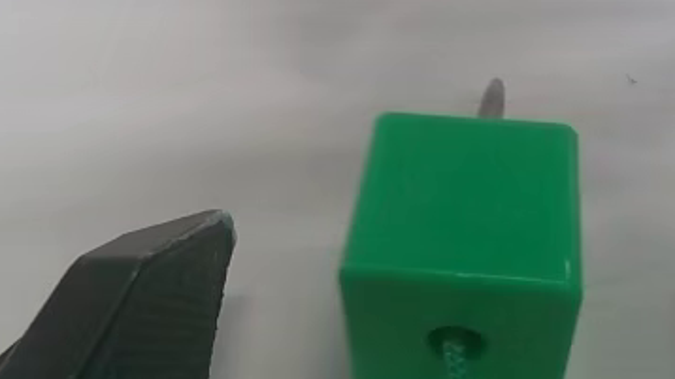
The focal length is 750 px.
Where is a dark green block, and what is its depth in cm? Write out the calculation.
Position in the image: (466, 249)
Edges: (343, 252), (582, 272)
Span in the image = sqrt((582 - 343)^2 + (272 - 252)^2) = 240 px
Actual span ≈ 2.8 cm
Depth = focal length * actual span / span in the image = 750 * 2.8 / 240 = 8.8 cm
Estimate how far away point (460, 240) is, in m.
0.089
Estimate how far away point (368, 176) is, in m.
0.097
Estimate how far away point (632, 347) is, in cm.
10.8
